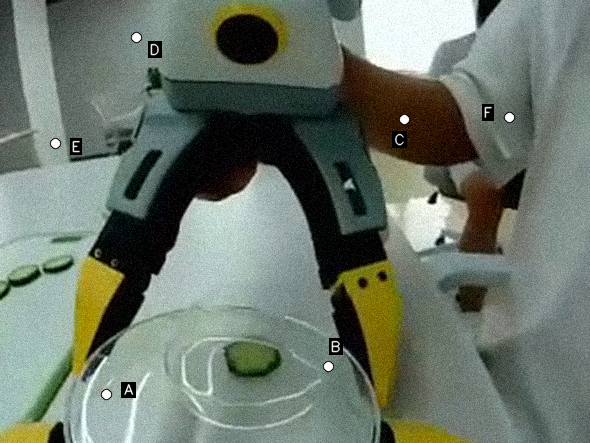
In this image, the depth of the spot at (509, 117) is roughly 0.31 meters.
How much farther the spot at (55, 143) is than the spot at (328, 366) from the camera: 3.59 meters.
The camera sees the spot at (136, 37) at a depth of 4.15 meters.
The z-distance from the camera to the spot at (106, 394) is 0.12 meters.
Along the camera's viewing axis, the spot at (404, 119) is 0.29 meters out.
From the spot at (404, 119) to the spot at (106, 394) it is 0.28 meters.
